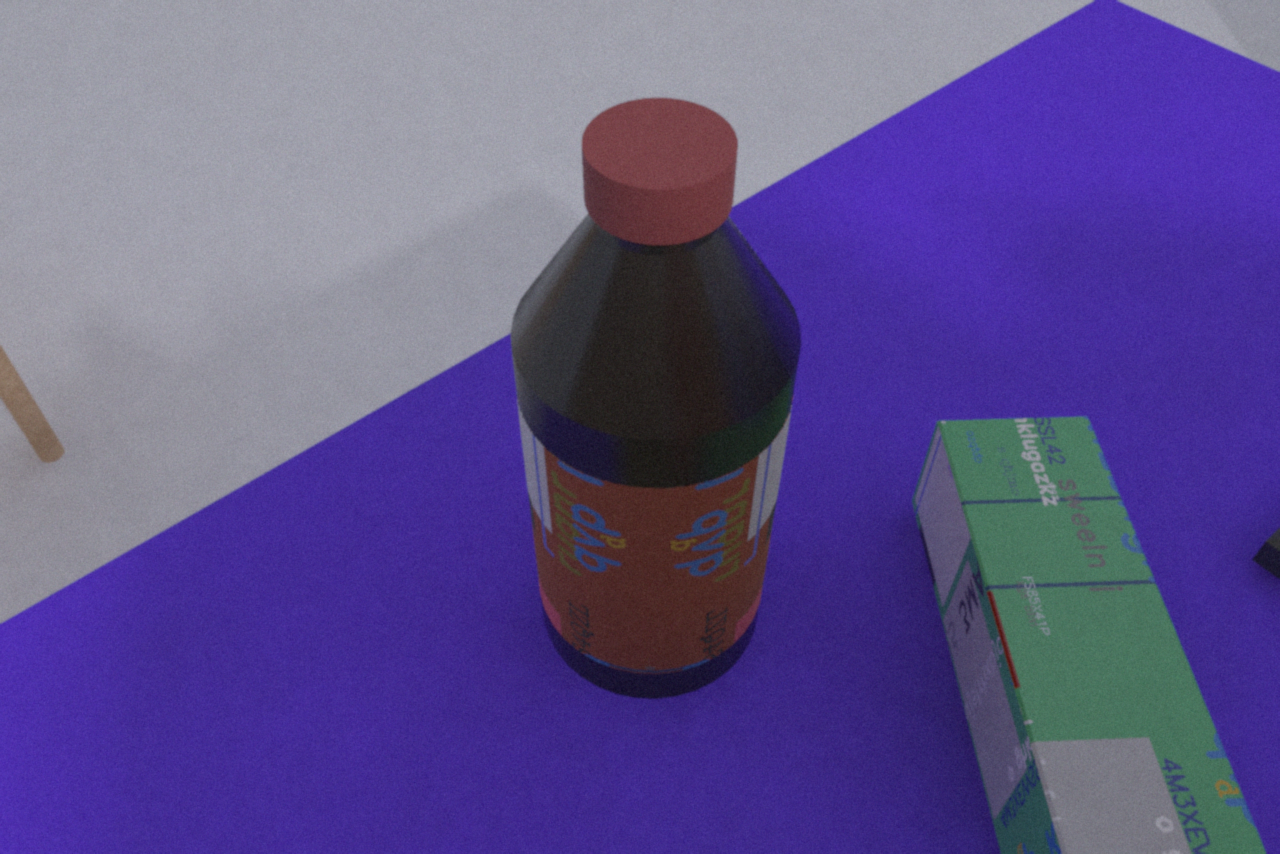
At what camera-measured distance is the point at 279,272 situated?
150.1 centimetres

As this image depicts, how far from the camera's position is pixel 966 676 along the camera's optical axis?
0.307m

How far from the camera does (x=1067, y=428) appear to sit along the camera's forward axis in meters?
0.324

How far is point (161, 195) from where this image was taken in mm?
1611

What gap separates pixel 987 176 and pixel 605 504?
0.303 metres

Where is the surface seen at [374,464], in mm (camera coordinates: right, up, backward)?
(-89, -13, -370)

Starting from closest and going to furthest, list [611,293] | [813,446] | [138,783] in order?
1. [611,293]
2. [138,783]
3. [813,446]

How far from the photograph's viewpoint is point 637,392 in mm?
225

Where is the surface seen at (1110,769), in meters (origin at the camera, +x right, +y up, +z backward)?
(0.109, -0.079, -0.256)

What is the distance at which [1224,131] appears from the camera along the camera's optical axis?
1.632 ft

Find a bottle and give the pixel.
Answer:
(654, 408)

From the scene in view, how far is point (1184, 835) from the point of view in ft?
0.807

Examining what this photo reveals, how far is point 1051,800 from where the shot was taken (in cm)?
25.1

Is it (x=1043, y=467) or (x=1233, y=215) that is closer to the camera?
(x=1043, y=467)

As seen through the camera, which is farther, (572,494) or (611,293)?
(572,494)

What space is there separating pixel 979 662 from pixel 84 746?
245 mm

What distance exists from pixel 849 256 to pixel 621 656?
0.212 metres

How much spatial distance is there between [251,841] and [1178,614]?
272 mm
